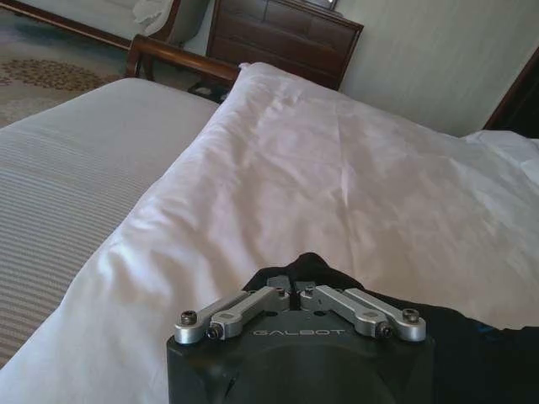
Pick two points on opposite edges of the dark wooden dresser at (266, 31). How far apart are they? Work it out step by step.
Actual size: about 111.8 cm
Opposite edges: (213, 18), (351, 53)
Size in the image = sqrt((351 - 213)^2 + (53 - 18)^2) = 142 px
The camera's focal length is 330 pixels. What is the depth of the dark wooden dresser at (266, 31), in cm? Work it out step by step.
Depth = focal length * actual size / size in the image = 330 * 111.8 / 142 = 259.8 cm
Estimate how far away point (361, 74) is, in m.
3.12
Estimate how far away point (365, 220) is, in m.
0.56
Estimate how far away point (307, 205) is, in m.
0.56
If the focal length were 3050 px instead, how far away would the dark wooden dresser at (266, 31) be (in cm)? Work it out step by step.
Depth = focal length * actual size / size in the image = 3050 * 111.8 / 142 = 2401.3 cm
